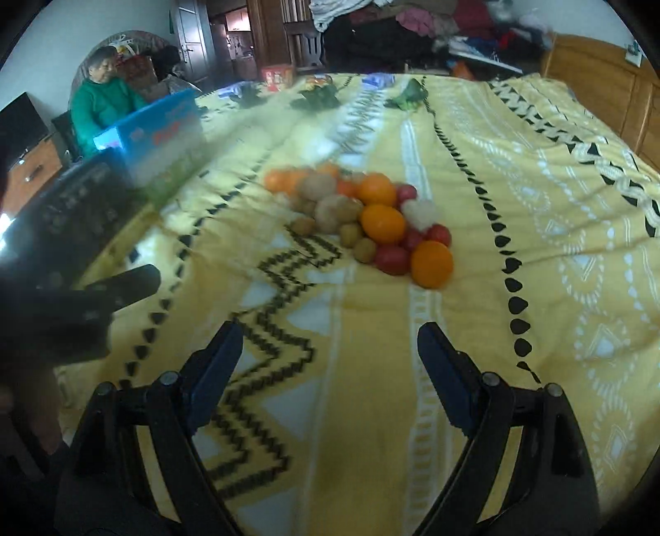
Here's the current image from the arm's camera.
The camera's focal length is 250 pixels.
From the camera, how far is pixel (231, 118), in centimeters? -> 58.9 centimeters from the camera.
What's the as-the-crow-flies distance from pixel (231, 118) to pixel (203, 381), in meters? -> I'd say 0.716 meters.
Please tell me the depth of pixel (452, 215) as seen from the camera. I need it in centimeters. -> Somewhere near 24.5 centimeters.
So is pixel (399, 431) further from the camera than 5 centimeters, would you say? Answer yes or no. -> yes
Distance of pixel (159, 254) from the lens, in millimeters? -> It's 239 millimeters away.
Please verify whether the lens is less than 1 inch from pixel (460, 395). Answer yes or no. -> no
